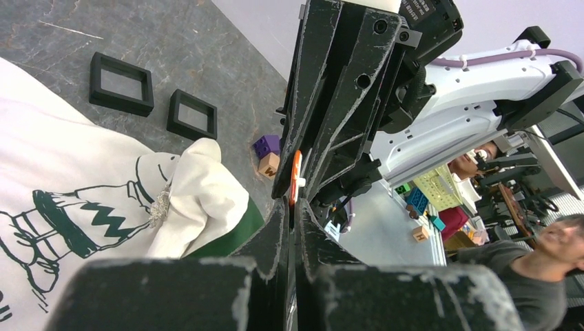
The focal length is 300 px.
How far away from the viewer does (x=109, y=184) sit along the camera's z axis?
1.001 feet

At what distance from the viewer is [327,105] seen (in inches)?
7.18

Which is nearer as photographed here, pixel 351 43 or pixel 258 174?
pixel 351 43

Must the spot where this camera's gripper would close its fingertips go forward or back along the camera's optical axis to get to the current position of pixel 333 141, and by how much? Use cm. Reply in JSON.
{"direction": "forward", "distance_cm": 2.5}

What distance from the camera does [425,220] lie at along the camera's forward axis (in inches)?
38.22

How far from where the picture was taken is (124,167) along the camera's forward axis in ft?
1.087

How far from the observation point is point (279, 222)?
0.350ft

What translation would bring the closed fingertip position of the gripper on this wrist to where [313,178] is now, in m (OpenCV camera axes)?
(0.011, -0.012, 0.011)

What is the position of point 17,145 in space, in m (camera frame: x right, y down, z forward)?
(-0.247, -0.018, 0.260)

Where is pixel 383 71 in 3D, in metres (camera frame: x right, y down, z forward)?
(0.054, -0.059, 0.185)

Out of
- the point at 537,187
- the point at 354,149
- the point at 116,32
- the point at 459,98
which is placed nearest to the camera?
the point at 354,149

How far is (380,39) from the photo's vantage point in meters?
0.171

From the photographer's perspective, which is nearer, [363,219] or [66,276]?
[66,276]

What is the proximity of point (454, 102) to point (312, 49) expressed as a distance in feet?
0.871

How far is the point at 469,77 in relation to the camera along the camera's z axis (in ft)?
1.130

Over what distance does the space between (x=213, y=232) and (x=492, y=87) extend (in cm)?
36.6

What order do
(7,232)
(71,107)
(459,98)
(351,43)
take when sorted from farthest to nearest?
(459,98) > (71,107) > (7,232) > (351,43)

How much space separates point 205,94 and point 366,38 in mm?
396

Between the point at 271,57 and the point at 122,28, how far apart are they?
36.6cm

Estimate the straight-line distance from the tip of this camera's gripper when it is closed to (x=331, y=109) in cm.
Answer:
5.8

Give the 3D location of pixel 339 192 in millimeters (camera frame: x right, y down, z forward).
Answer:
(78, 46, 537)

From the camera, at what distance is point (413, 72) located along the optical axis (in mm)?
288

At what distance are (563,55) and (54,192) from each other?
1.919ft

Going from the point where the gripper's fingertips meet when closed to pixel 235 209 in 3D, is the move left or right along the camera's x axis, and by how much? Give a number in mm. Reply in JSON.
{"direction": "left", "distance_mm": 57}

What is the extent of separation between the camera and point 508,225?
10.329ft

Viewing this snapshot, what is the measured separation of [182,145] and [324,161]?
1.019 ft

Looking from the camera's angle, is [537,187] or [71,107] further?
[537,187]
